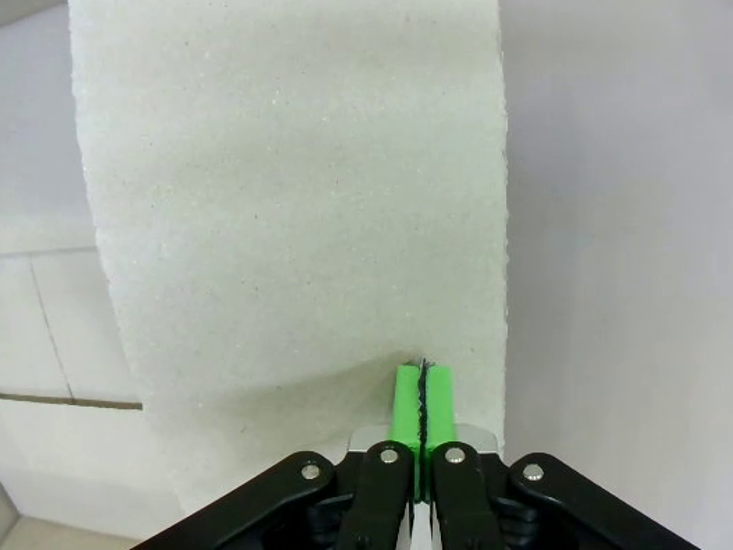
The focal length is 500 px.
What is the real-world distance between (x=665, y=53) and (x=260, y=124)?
189 mm

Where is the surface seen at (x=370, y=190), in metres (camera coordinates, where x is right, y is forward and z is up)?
(0.001, 0.128, 0.022)

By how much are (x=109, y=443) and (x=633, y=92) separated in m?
0.347

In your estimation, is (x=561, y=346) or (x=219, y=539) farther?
(x=561, y=346)

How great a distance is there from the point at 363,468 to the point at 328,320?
0.162 feet

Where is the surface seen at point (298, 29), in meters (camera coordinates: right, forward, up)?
(-0.017, 0.112, 0.059)

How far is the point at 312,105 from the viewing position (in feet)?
0.391

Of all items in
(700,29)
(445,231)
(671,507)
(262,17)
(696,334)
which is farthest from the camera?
(671,507)

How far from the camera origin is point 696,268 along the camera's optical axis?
0.222 metres

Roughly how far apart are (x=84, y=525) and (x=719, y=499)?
0.470 metres

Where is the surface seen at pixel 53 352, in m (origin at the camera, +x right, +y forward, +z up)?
(-0.185, 0.256, -0.046)

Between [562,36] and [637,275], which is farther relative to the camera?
[637,275]

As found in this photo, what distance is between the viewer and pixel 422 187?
0.422 ft

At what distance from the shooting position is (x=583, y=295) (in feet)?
0.754

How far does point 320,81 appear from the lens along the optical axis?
0.117 metres

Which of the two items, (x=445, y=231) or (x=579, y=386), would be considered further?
(x=579, y=386)

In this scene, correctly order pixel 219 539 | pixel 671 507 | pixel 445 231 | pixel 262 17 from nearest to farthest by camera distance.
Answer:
pixel 219 539 → pixel 262 17 → pixel 445 231 → pixel 671 507

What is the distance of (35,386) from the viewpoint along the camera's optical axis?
0.266m

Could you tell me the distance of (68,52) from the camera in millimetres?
200

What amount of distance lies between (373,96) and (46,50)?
7.59 inches

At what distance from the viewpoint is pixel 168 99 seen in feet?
0.377

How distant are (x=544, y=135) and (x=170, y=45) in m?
0.159

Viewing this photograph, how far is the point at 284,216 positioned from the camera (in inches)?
5.09
